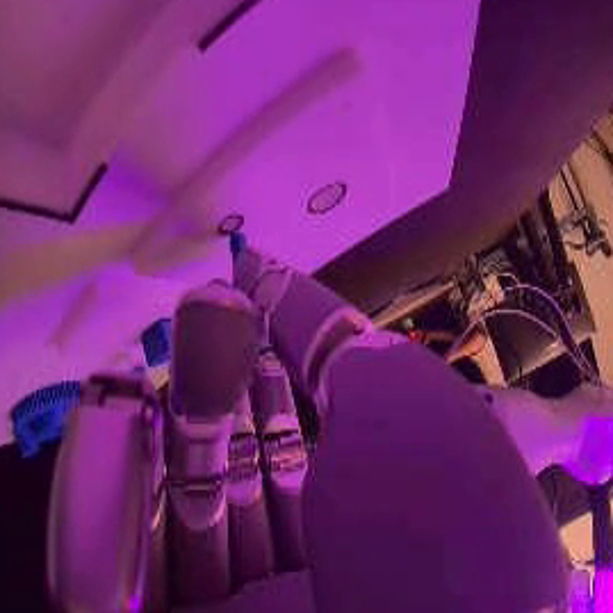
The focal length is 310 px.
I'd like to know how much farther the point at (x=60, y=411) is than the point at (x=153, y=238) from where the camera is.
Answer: 52 mm
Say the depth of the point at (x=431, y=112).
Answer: 140 mm
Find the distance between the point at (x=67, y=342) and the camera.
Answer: 141 mm
